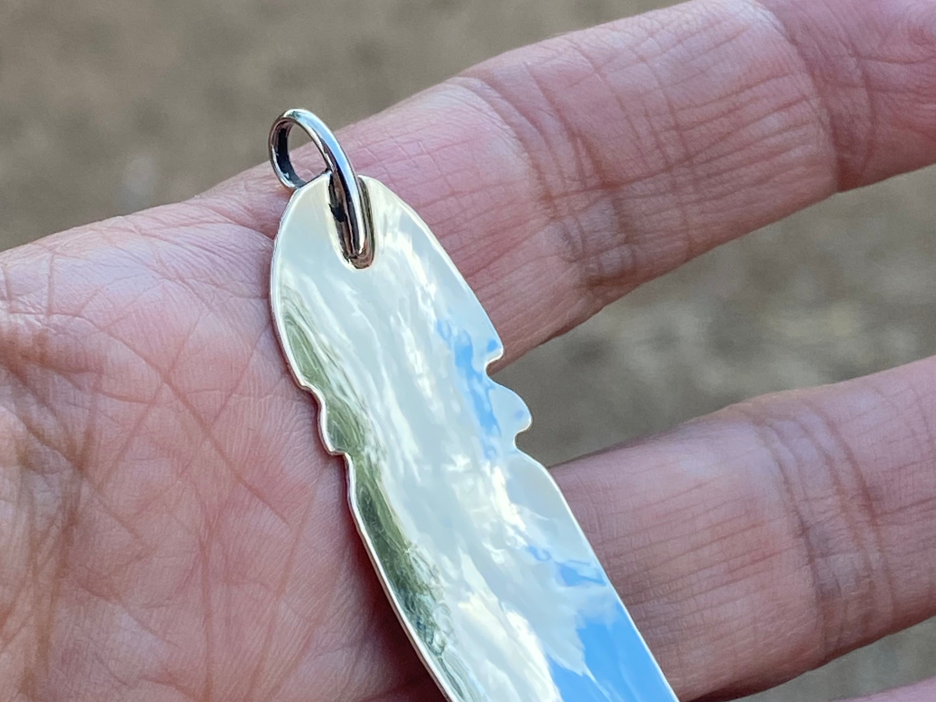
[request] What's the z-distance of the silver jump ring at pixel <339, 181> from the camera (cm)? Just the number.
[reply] 14.0
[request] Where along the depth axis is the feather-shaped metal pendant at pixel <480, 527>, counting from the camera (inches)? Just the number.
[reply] 5.5
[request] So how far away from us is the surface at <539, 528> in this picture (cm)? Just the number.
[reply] 14.0
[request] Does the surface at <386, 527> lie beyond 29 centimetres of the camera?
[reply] no
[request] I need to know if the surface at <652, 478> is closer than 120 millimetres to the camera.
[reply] no
